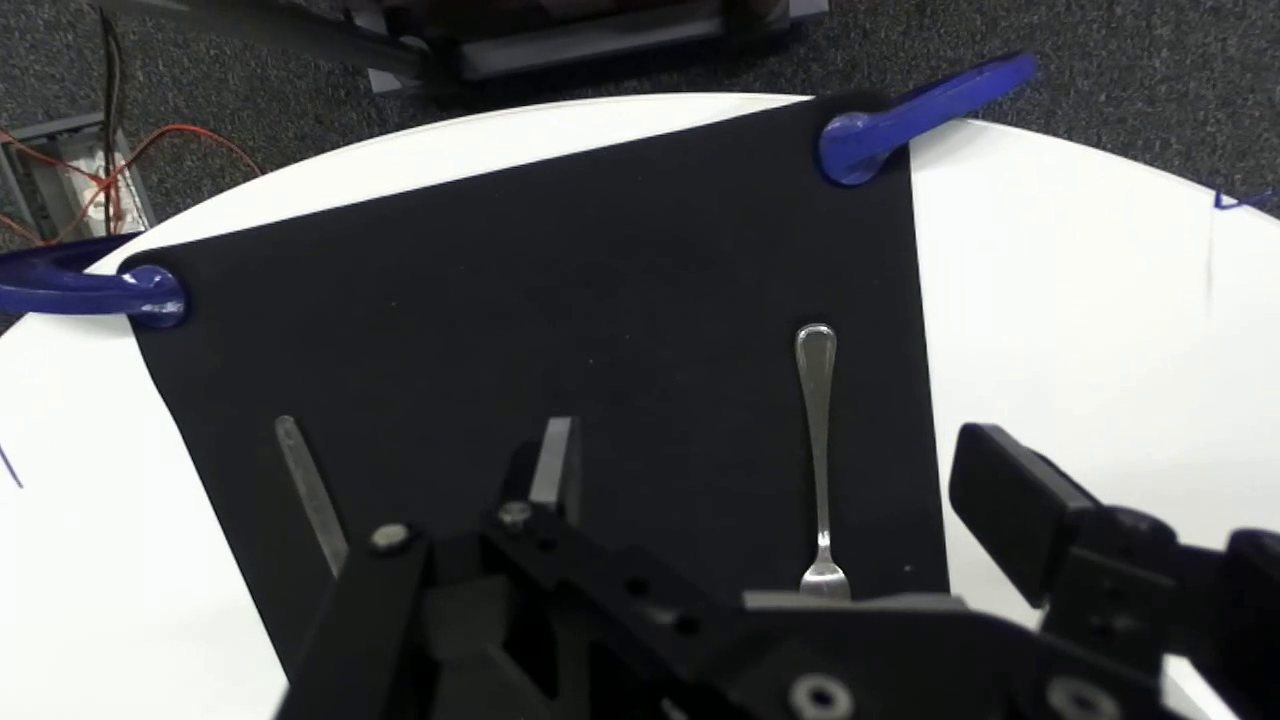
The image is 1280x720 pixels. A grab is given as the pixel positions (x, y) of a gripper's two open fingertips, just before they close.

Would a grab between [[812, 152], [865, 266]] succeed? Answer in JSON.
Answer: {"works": false, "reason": "slips"}

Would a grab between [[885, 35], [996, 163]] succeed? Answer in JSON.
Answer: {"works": true}

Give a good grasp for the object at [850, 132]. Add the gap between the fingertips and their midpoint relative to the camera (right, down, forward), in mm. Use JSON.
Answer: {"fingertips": [[886, 65], [937, 156]], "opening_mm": 42, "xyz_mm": [108, -101, 293]}

